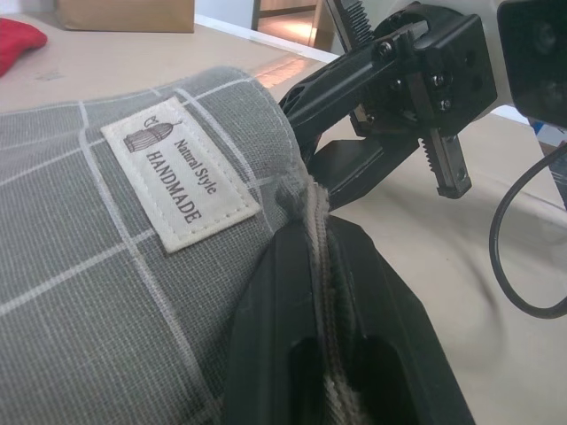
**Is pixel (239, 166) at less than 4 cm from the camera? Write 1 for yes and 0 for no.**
0

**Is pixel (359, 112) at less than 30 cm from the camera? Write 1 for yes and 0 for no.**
1

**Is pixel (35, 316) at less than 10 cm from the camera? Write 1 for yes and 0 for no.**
1

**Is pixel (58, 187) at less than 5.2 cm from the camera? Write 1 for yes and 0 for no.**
0

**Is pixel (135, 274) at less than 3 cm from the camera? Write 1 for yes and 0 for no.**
0

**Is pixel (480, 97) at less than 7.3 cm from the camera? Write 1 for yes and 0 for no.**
0

